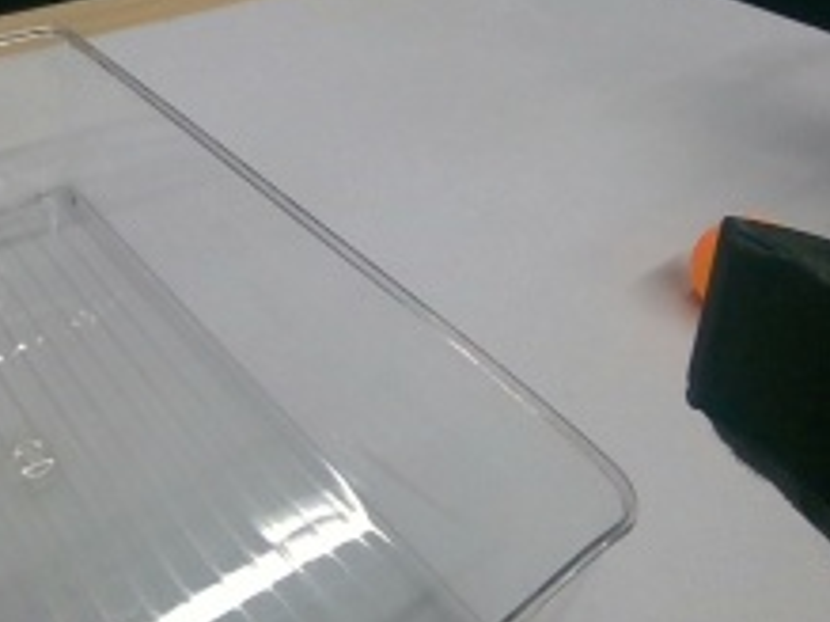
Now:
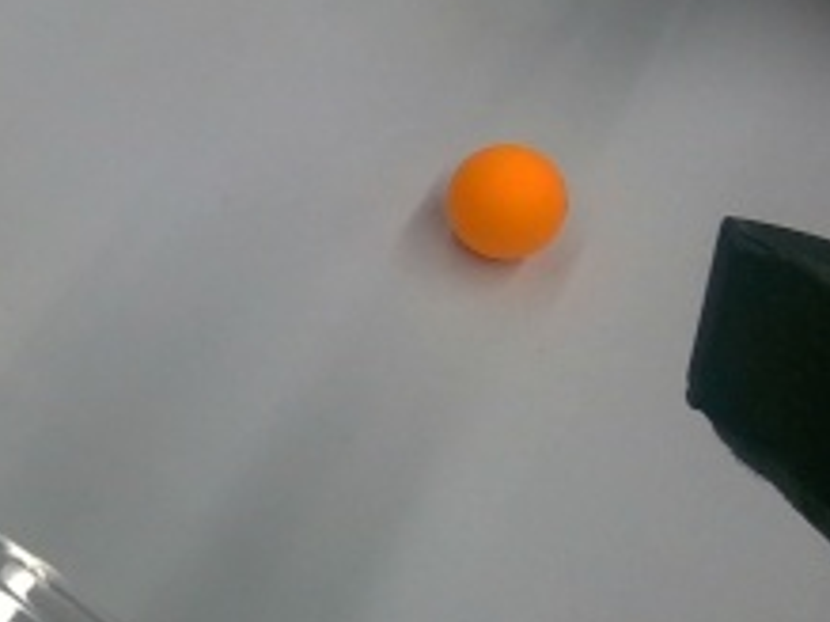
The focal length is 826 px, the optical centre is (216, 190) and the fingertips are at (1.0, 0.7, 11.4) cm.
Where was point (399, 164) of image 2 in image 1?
[642, 235]
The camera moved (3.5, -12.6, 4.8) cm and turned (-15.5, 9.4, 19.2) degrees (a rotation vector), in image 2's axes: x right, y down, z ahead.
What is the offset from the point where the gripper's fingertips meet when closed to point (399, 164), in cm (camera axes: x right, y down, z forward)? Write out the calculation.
In image 1: (642, 235)
Lens distortion: small
Corrected for the turn = (642, 235) rotated by (15.5, -9.4, -19.2) degrees = (453, -102)
Parallax in y = -102 - 164 = -266 px
Pixels from centre = -102 - 190 = -292 px
Depth = (focal length * move down - pixels from centre * move ahead) / parallax = (826 * (-12.6) - (-292) * 4.8) / (-266) = (-10407.6 - (-1401.6)) / (-266) = -9006 / (-266) = 33.9 cm
Right of the camera = (x - centre x) * depth / focal length = (399 - 216) * 33.9 / 826 = 7.5 cm
Down from the camera = (y - centre y) * depth / focal length = (164 - 190) * 33.9 / 826 = -1.1 cm
From the fingertips = (right, down, depth) - fingertips = (7.5, -1.1, 33.9) - (1.0, 0.7, 11.4) = (6.5, -1.8, 22.5) cm
Between the fingers? no
